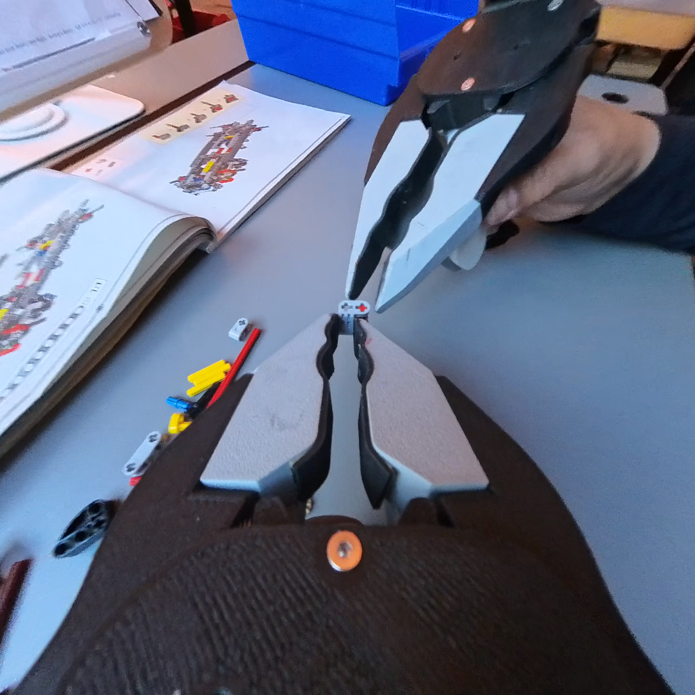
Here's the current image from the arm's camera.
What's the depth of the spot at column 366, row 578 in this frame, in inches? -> The depth is 1.8 in.
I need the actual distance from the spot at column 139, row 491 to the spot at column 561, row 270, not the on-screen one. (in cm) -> About 29.7 cm apart.
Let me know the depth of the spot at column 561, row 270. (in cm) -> I'd say 23.9 cm.
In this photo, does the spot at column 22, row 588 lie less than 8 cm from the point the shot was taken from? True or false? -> False.
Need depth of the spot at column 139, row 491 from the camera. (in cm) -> That's 6.2 cm.
